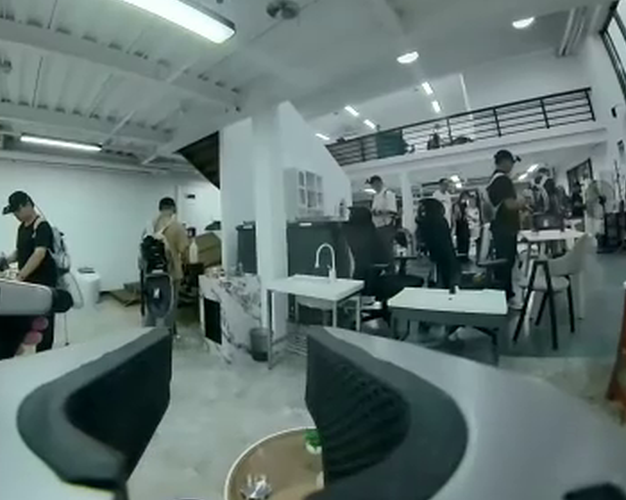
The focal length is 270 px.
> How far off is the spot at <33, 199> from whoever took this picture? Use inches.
116.1 in
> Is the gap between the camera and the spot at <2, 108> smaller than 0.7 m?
No
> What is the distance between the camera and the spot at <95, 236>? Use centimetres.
402.9 cm
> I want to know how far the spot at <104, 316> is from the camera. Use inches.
127.5 in
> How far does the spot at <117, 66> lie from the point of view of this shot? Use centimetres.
153.7 cm
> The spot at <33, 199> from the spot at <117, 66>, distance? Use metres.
3.472 m
